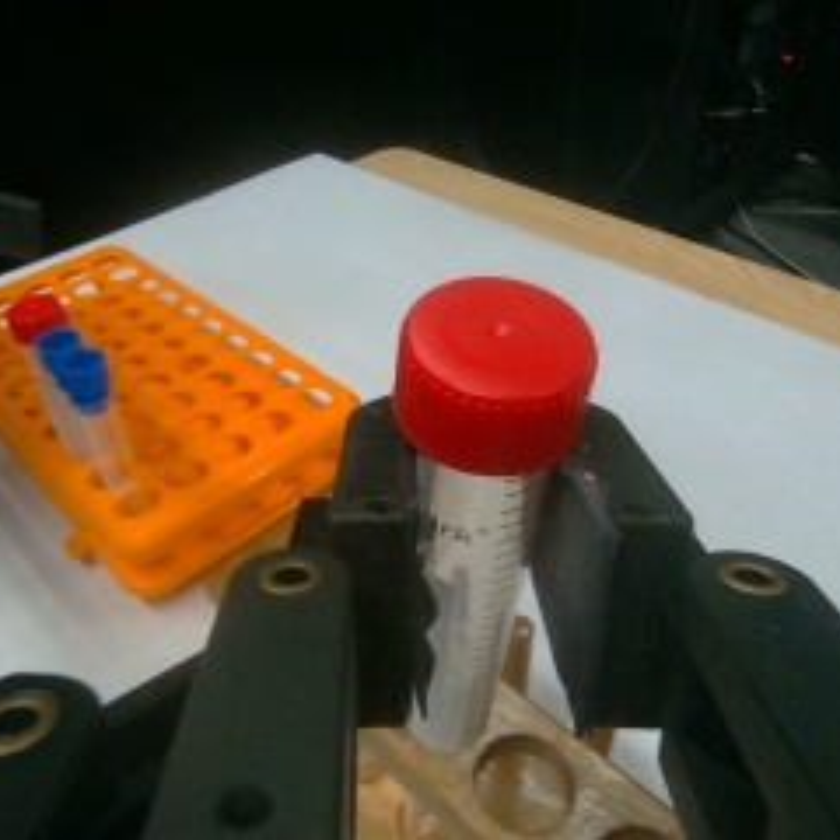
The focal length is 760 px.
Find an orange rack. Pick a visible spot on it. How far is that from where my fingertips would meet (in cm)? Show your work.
Where the fingertips would meet: at (461, 477), depth ~ 11.2 cm
Orange rack: at (229, 411), depth ~ 34.7 cm
Ahead = object depth - fingertip depth = 34.7 - 11.2 = 23.5 cm
Right of the fingertips ~ -8.7 cm
Down from the fingertips ~ -1.3 cm
Distance = sqrt(ahead**2 + right**2 + down**2) = sqrt(23.5**2 + (-8.7)**2 + (-1.3)**2) = 25.1 cm
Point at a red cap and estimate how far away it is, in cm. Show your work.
Position in the image: (498, 351)
Opposite edges: (469, 472), (514, 281)
Apparent size = sqrt((514 - 469)**2 + (472 - 281)**2) = 196 px
Actual size ~ 1.8 cm
Distance from the camera = focal length * actual size / apparent size = 760 * 1.8 / 196 = 7.0 cm
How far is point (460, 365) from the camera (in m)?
0.064
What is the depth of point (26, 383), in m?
0.379
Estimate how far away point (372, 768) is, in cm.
24.2
